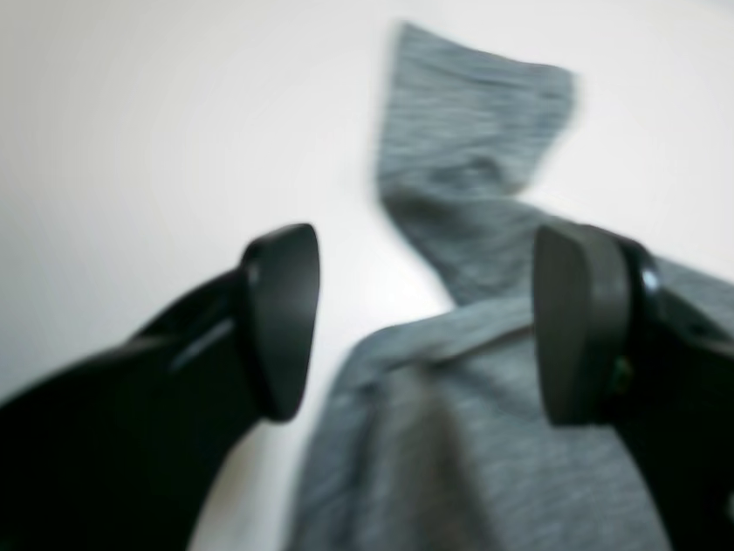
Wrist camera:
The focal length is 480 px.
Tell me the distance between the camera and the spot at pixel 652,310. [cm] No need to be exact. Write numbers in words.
Seven centimetres
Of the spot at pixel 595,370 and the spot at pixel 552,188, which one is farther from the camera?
The spot at pixel 552,188
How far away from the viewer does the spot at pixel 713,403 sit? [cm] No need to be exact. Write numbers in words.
Six centimetres
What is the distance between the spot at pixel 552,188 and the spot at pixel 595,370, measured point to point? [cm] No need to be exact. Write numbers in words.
Sixteen centimetres
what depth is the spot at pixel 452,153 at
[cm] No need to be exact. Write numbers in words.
Twenty-one centimetres
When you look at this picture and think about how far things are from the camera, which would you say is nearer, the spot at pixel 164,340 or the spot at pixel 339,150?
The spot at pixel 164,340
